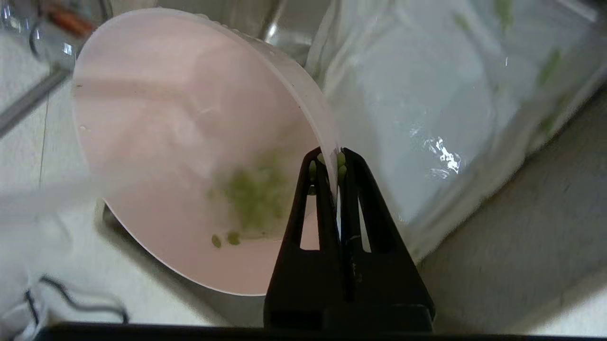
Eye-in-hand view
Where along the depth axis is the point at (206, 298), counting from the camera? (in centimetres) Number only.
38.5
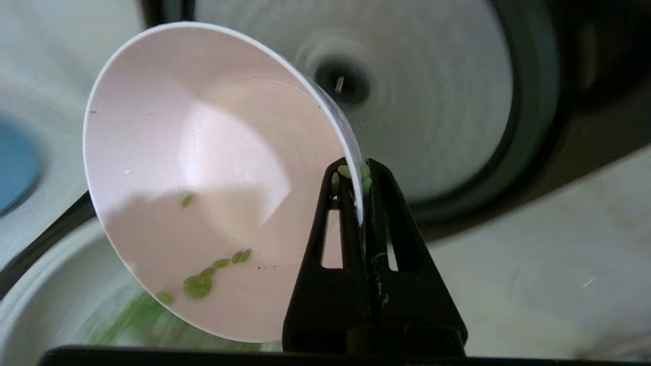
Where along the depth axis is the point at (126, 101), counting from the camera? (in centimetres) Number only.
14.9
